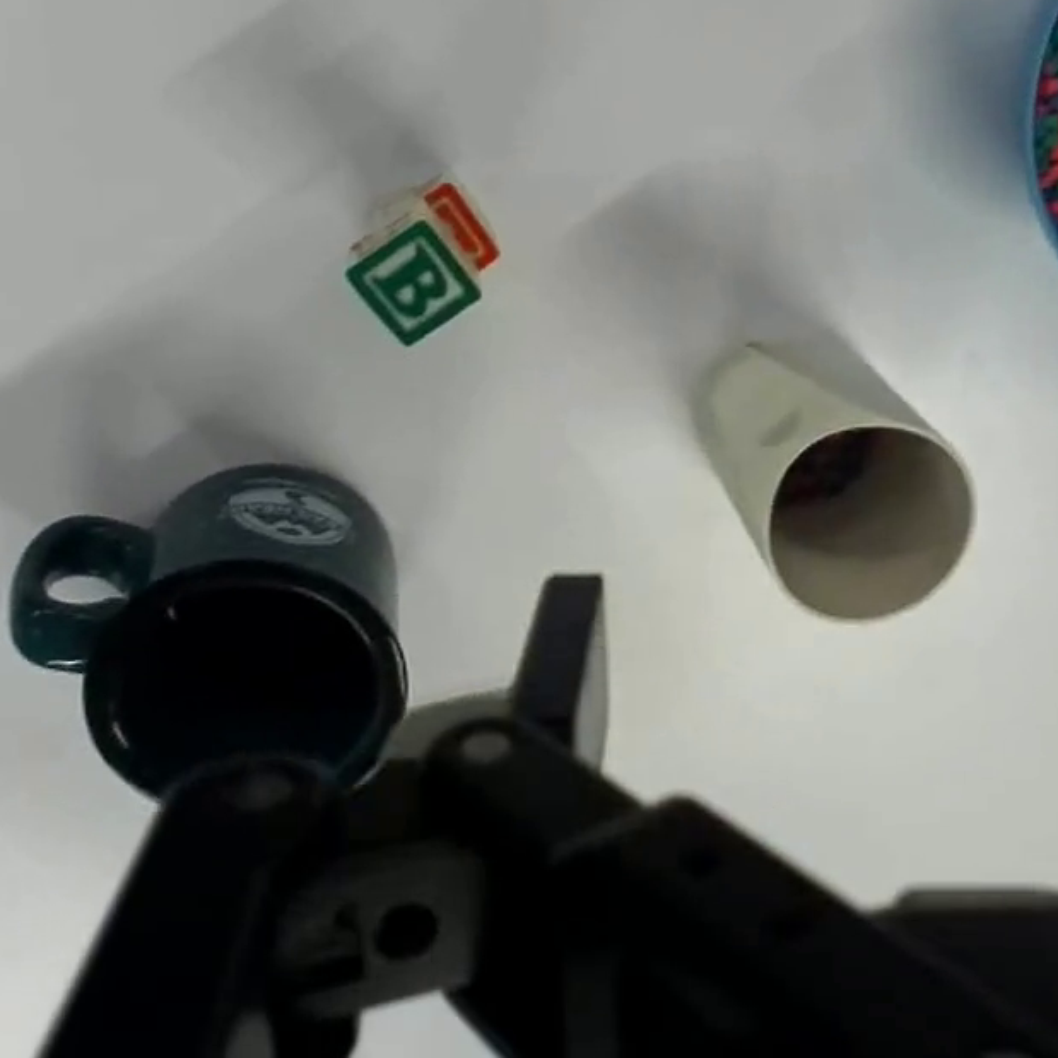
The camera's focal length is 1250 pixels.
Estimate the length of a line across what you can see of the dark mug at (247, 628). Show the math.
Actual span ≈ 12.2 cm
Endpoints: (20, 652), (393, 614)
Span in pixels = √((393 − 20)² + (652 − 614)²) = 375 px
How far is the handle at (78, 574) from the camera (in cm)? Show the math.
Actual span ≈ 5.8 cm
Endpoints: (21, 653), (118, 521)
Span in pixels = √((118 − 21)² + (653 − 521)²) = 164 px
Distance = focal length × actual span / span in pixels = 1250 × 5.8 / 164 = 44.2 cm
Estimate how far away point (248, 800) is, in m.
0.105
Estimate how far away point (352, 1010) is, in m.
0.114
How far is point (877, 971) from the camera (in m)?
0.079
